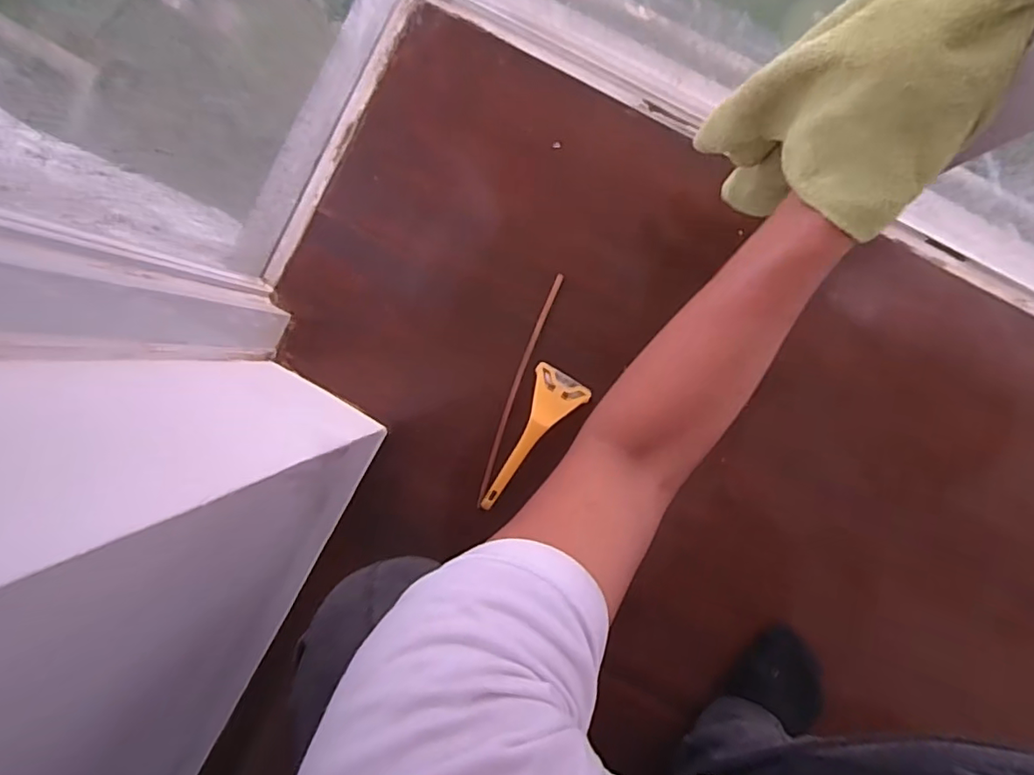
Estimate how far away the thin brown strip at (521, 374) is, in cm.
60.1
